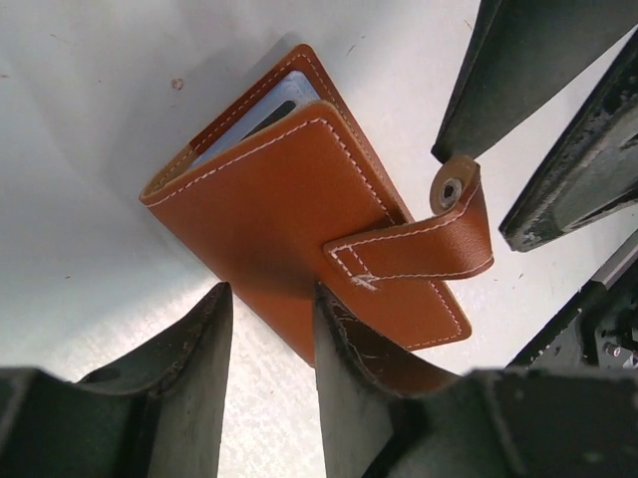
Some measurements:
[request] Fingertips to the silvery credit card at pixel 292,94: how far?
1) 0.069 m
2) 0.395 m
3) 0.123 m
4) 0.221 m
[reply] 1)
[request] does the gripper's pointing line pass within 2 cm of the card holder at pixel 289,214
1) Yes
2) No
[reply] 2)
